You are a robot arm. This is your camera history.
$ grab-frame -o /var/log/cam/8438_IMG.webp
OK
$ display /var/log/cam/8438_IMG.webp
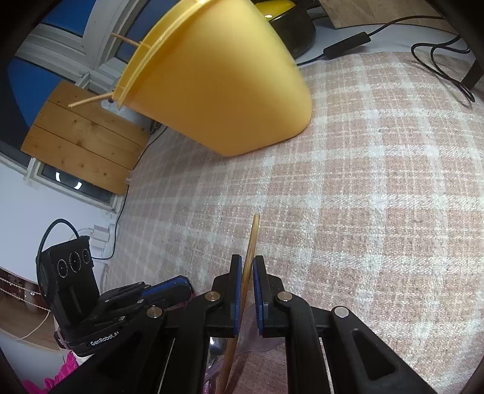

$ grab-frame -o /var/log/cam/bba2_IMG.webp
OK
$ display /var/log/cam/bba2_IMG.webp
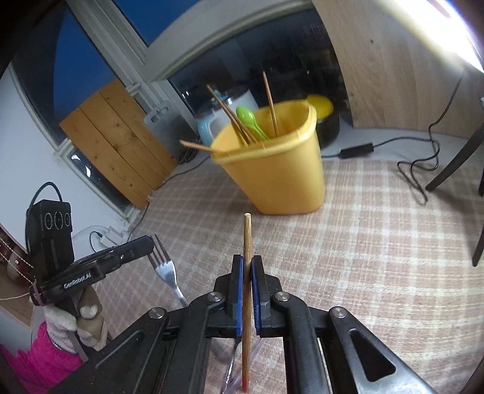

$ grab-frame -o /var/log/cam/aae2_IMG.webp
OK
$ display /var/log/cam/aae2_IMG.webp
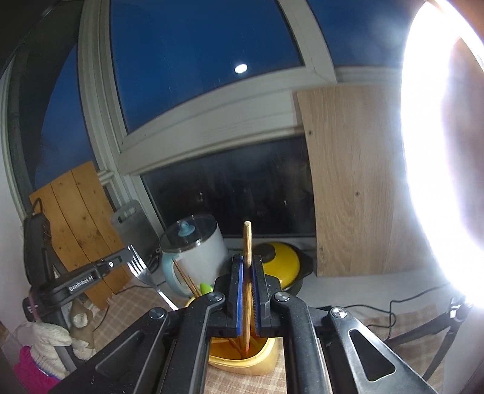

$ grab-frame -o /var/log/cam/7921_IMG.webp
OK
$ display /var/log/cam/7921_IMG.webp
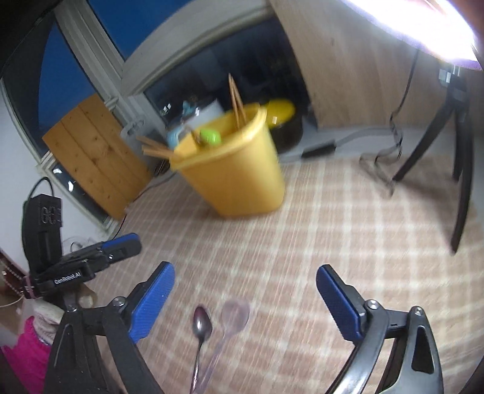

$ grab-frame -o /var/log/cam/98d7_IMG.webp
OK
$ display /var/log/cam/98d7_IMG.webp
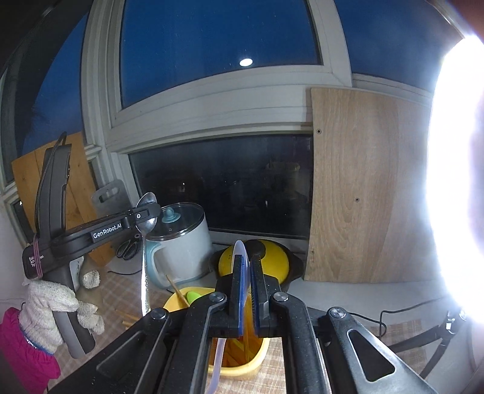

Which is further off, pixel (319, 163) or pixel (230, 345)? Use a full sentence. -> Of the pair pixel (319, 163) and pixel (230, 345), the one farther out is pixel (319, 163).
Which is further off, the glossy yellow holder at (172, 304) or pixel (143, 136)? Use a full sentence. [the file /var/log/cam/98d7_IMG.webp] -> Of the glossy yellow holder at (172, 304) and pixel (143, 136), the more distant from the viewpoint is pixel (143, 136).
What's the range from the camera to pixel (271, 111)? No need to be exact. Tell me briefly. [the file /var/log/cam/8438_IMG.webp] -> Pixel (271, 111) has a depth from the camera of 13 cm.
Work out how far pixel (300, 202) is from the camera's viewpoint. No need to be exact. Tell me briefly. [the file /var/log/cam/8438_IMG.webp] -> Pixel (300, 202) lies at roughly 14 cm from the camera.
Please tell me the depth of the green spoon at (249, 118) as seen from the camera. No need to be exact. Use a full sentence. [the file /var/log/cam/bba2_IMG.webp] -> Relative to the camera, the green spoon at (249, 118) sits at a depth of 27 cm.
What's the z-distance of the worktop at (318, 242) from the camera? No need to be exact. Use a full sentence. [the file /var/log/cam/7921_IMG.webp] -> As far as I can tell, the worktop at (318, 242) is 23 cm from the camera.
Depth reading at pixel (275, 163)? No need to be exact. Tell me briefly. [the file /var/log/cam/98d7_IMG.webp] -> From the lens, pixel (275, 163) is about 44 cm away.
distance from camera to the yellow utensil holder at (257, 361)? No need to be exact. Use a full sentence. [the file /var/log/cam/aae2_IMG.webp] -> Measured from the camera, the yellow utensil holder at (257, 361) is 17 cm away.
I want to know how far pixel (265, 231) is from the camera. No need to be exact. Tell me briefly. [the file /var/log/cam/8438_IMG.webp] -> The depth of pixel (265, 231) is 15 cm.
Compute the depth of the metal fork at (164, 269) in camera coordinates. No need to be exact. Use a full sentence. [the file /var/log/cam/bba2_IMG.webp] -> As far as I can tell, the metal fork at (164, 269) is 18 cm from the camera.
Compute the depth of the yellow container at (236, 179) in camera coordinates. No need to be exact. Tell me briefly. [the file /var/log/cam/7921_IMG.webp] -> The depth of the yellow container at (236, 179) is 24 cm.
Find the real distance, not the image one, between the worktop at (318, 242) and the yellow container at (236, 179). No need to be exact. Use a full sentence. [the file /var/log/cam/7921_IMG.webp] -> From the worktop at (318, 242) to the yellow container at (236, 179) it is 13 cm.
